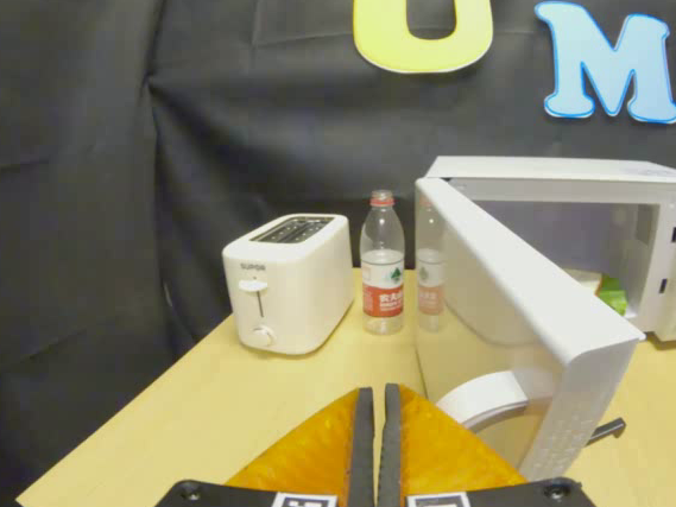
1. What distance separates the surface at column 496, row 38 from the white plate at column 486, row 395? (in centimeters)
82.3 centimeters.
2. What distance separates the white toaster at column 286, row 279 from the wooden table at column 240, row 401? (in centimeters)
19.2 centimeters.
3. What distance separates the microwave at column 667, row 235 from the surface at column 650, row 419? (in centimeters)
27.2 centimeters.
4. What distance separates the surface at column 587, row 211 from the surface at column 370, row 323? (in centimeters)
39.7 centimeters.
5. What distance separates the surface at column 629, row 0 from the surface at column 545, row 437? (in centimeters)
106.0 centimeters.
